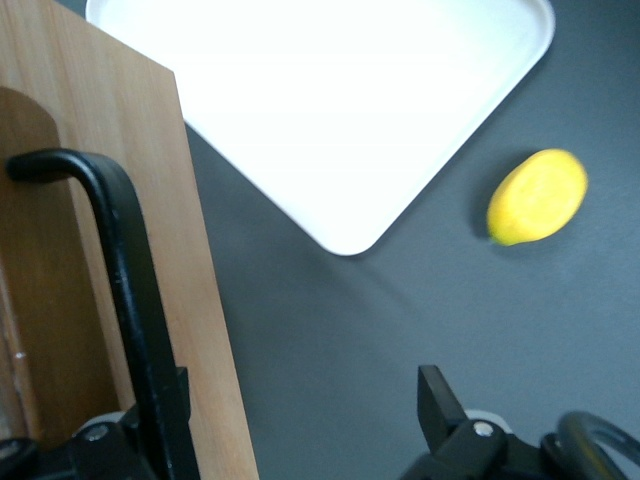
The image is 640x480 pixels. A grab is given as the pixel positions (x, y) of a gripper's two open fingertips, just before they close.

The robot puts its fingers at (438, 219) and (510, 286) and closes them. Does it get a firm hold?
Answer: No

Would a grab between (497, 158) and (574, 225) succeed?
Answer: Yes

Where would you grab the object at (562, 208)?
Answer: [[491, 170], [564, 229]]

